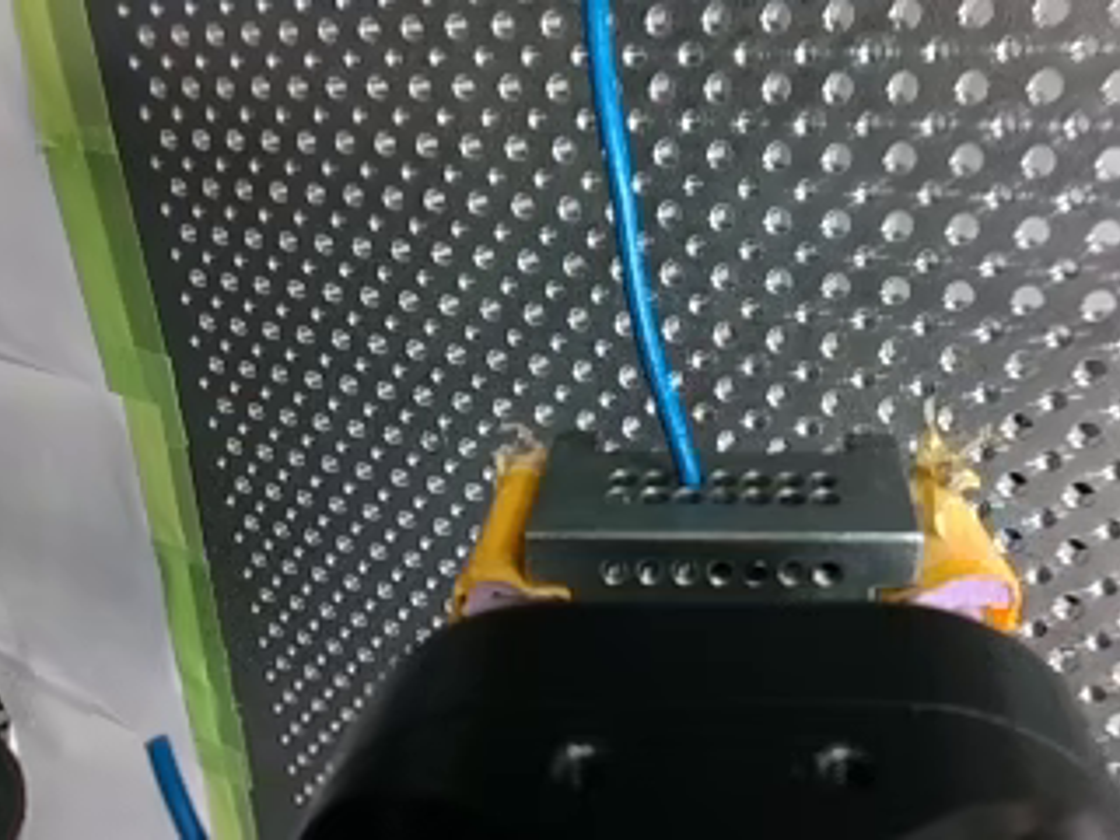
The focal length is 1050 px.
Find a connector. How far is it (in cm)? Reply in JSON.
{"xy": [715, 558], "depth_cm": 11.4}
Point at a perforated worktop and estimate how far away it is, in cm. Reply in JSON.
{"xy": [1114, 264], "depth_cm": 29.4}
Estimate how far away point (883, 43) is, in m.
0.300
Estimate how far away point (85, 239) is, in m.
0.481
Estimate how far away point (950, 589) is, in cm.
11.5
